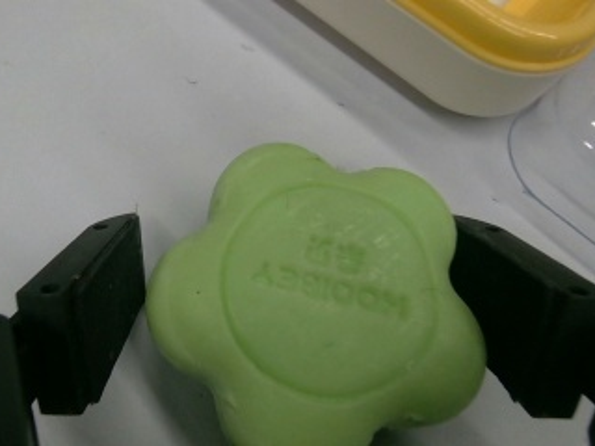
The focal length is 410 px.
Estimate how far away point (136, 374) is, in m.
0.098
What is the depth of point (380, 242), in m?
0.066
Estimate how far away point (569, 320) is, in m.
0.061
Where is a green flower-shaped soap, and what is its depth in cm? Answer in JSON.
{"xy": [317, 300], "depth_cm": 7.3}
